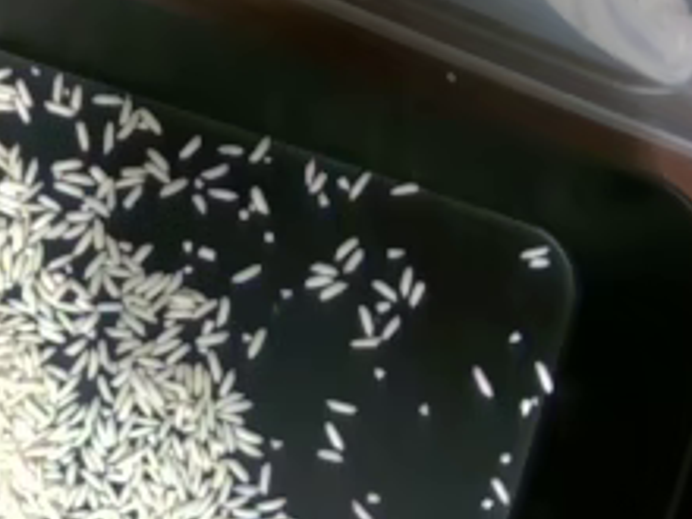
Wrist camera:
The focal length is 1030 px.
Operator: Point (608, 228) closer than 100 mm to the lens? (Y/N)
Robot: N.
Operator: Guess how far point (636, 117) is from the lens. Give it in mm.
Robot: 248 mm.
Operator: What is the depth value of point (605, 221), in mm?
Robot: 232 mm.
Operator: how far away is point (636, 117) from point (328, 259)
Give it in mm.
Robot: 77 mm.
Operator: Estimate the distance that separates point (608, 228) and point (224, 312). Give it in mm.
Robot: 83 mm.
